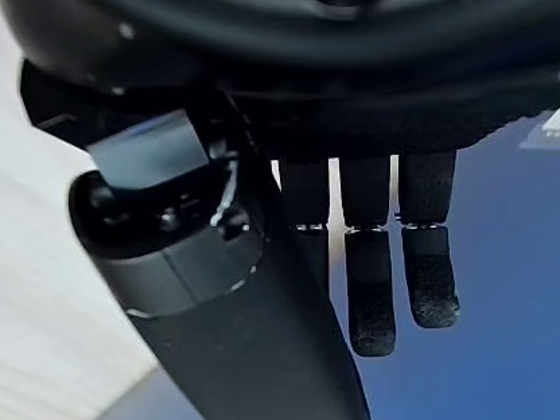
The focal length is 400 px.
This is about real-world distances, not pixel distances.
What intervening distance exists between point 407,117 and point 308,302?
34 millimetres

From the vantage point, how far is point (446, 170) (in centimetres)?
12.7

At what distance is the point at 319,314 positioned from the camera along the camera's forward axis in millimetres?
72

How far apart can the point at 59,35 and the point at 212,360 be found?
49 millimetres

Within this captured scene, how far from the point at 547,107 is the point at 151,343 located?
70mm

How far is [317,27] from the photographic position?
0.05m

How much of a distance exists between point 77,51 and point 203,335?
0.04 meters

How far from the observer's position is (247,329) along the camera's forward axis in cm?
6.4

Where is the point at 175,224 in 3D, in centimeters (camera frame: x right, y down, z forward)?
(-1.4, 0.2, 5.7)

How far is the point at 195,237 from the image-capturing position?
0.06 metres

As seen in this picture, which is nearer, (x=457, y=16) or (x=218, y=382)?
(x=457, y=16)

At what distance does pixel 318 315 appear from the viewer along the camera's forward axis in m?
0.07

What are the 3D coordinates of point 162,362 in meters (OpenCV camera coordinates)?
(-0.019, 0.025, 0.066)

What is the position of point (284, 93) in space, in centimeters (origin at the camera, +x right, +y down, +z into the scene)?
(0.1, -1.6, 5.8)

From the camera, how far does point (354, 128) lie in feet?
0.22

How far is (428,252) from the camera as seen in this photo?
0.13 metres

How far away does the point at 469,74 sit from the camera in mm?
53

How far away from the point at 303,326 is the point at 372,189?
7.5 cm
